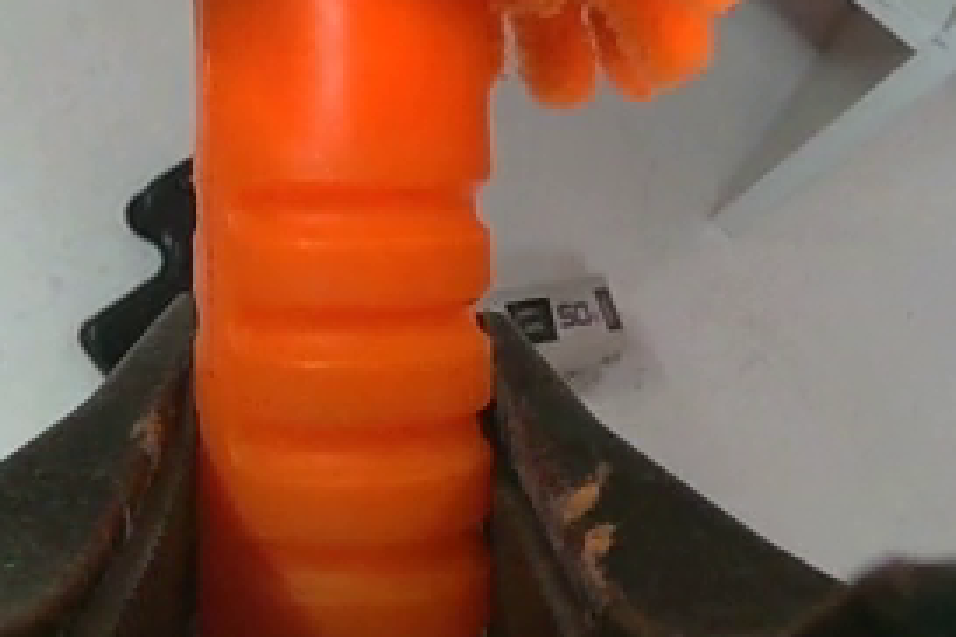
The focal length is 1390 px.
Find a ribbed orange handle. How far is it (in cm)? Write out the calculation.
Location: (351, 61)
Opposite edges: (204, 460), (488, 460)
Span in the image = 488 - 204 = 284 px
Actual span ≈ 2.2 cm
Depth = focal length × actual span / span in the image = 1390 × 2.2 / 284 = 10.8 cm
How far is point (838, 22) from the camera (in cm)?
52.3
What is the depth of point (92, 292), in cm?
39.1
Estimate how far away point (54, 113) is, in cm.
41.1
